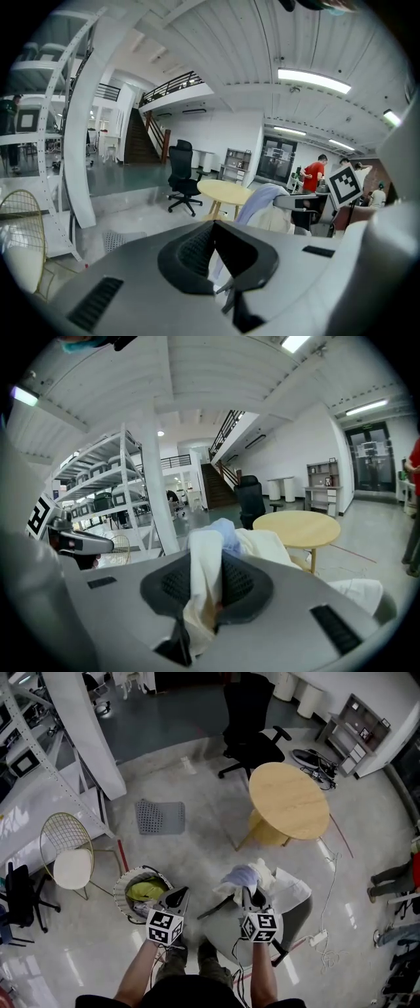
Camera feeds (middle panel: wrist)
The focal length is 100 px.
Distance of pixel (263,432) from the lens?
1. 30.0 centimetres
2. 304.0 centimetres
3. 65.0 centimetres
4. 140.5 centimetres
2
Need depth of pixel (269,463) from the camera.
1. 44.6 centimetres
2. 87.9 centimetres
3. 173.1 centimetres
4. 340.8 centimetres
4
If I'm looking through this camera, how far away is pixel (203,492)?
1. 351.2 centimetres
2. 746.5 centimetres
1
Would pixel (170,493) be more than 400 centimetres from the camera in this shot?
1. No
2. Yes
1
